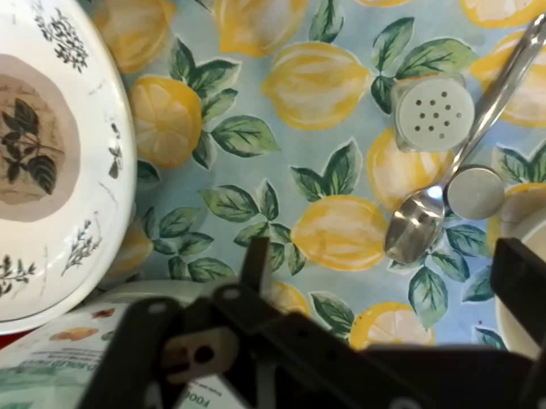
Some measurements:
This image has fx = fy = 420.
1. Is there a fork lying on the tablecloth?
No, there's no fork.
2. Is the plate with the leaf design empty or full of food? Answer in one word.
Empty
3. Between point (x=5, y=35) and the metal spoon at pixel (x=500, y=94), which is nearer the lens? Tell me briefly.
The metal spoon at pixel (x=500, y=94) is closer to the camera.
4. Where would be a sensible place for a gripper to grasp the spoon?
Grip it by its long, thin handle, away from the bowl.
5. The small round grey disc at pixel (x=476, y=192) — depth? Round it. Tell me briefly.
Approximately 31 cm.
